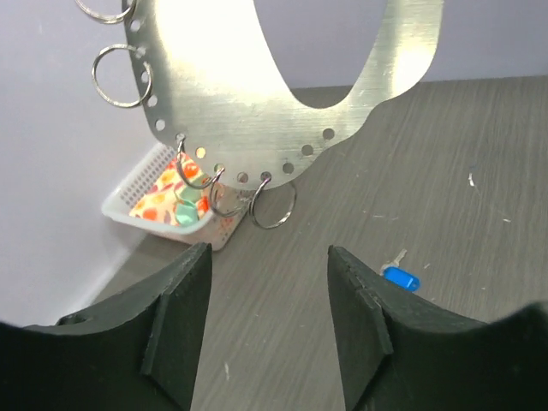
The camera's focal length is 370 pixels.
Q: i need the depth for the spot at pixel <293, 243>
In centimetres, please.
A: ~59.4 centimetres
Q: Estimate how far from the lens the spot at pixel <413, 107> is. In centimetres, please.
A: ~73.5 centimetres
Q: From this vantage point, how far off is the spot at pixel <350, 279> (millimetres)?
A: ~103 millimetres
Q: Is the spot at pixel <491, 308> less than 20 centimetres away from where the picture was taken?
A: No
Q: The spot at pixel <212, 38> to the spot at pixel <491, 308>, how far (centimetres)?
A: ~43.4 centimetres
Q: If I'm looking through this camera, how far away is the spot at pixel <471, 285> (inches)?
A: ~17.6 inches
